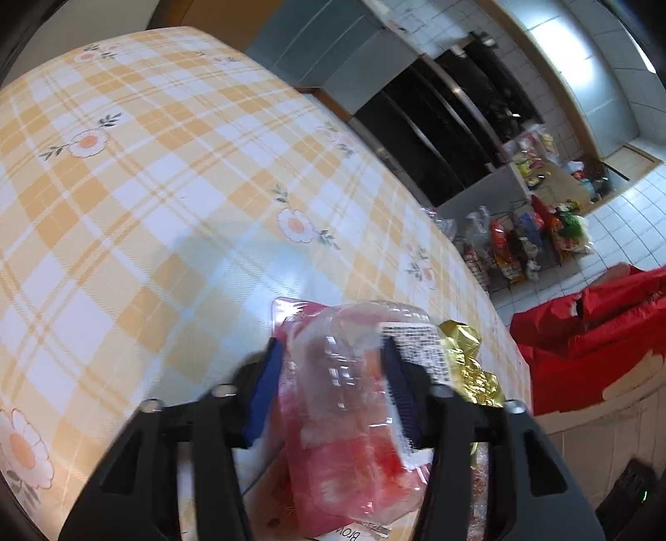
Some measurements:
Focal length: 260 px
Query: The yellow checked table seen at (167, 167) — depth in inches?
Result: 5.1
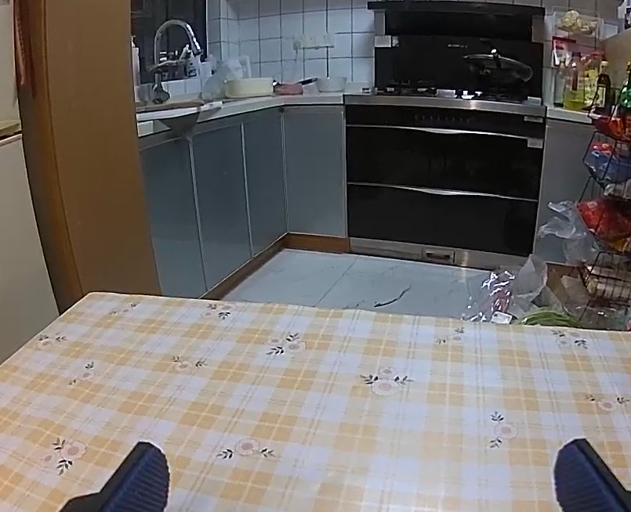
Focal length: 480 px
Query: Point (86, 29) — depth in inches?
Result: 40.8
